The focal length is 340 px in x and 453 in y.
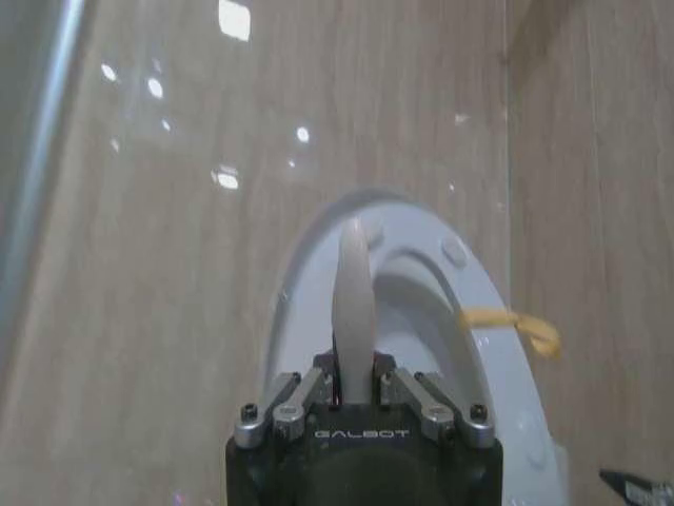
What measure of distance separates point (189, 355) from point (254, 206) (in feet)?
0.87

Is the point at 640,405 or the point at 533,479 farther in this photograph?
the point at 640,405

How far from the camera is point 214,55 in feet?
2.54

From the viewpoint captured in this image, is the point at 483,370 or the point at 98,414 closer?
the point at 483,370

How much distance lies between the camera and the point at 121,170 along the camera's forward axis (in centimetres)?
67.5

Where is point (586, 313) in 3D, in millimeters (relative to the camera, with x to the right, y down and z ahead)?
(542, 93, 730)

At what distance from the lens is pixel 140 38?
729 millimetres

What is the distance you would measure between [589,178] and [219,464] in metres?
0.91

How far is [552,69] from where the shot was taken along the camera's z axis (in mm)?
897

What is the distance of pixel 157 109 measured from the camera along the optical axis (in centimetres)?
71.7

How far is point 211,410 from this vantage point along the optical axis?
2.140 feet

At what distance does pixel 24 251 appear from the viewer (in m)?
0.59

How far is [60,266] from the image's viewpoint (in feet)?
2.01

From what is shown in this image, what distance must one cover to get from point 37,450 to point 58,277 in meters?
0.22

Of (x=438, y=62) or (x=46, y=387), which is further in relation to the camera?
(x=438, y=62)

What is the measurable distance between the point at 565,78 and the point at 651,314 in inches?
18.98

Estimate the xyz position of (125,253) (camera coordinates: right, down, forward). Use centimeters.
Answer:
(-40.8, -0.4, 65.2)
